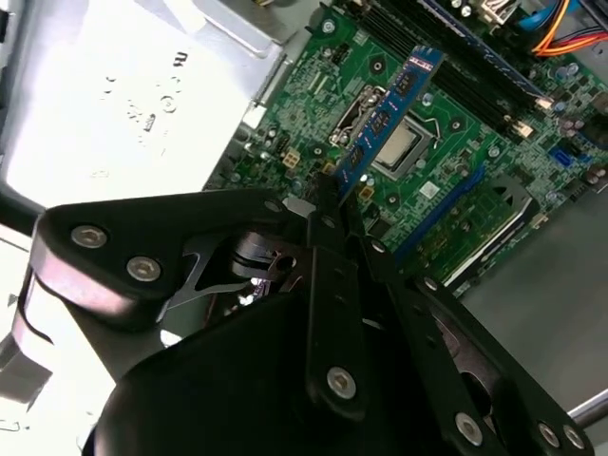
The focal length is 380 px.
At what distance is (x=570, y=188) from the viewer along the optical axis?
0.30 meters

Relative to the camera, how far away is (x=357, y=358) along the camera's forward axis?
72 millimetres

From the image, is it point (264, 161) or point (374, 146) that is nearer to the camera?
point (374, 146)

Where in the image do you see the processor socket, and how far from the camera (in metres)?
(404, 146), 0.288 metres

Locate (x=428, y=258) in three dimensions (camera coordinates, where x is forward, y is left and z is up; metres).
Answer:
(0.293, -0.098, -0.026)

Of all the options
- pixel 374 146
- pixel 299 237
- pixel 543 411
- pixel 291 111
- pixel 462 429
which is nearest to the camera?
pixel 462 429

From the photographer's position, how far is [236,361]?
0.223ft

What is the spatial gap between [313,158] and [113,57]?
183mm

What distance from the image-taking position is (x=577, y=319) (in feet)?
0.86

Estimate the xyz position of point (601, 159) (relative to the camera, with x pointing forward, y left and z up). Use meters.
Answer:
(0.284, -0.228, 0.050)

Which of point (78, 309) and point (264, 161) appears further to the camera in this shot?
point (264, 161)

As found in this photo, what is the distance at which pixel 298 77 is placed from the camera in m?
0.27

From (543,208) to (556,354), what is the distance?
121 mm

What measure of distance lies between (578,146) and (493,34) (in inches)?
4.36

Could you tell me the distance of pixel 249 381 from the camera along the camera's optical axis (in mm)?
66

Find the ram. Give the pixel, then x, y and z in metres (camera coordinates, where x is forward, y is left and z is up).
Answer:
[385,118], at (0.147, -0.032, 0.042)

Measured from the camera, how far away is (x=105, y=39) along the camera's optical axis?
132 millimetres

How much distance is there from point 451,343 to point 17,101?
6.93 inches

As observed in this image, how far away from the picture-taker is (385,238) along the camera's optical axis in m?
0.33
